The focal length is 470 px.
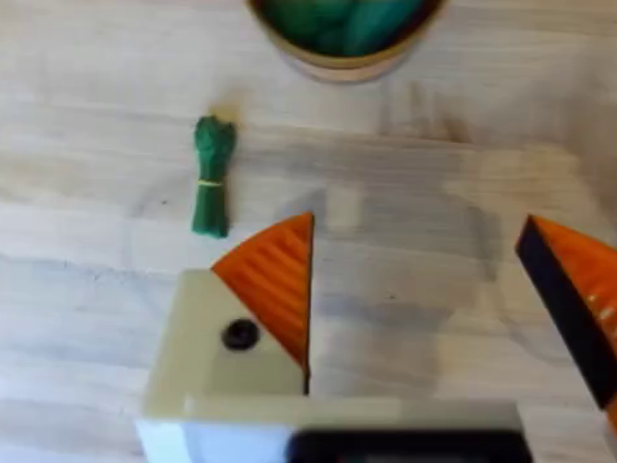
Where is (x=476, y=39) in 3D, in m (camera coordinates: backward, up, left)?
(-0.377, 0.151, -0.132)

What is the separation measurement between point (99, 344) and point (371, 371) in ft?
0.749

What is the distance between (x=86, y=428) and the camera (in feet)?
1.290

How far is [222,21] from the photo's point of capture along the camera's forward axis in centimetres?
38.3

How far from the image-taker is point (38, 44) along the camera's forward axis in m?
0.394

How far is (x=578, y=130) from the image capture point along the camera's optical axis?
0.375 m

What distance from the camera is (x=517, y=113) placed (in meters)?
0.376

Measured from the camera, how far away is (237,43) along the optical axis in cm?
38.3

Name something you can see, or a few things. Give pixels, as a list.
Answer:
- vegetable [211, 191]

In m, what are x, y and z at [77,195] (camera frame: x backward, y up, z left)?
(-0.393, 0.030, 0.195)

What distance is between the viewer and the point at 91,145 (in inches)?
15.43

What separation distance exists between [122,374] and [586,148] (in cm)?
41.7

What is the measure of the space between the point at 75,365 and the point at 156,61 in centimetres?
26.3

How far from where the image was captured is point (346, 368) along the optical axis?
383 millimetres

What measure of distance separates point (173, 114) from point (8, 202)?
0.161 meters
